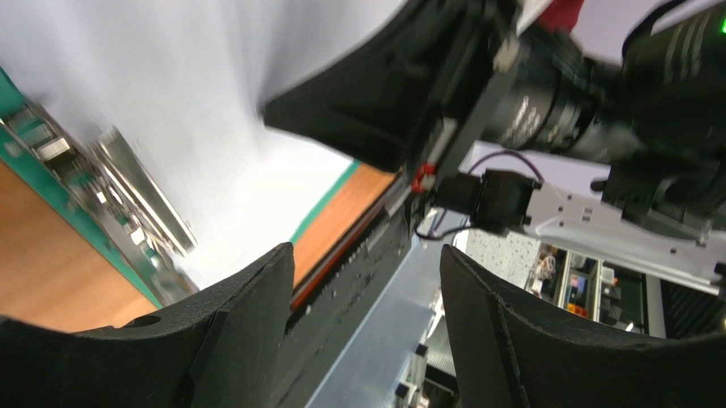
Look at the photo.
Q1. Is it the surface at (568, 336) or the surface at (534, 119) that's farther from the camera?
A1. The surface at (534, 119)

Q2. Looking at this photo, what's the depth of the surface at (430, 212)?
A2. 60.0cm

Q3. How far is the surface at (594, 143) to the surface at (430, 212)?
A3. 41.1cm

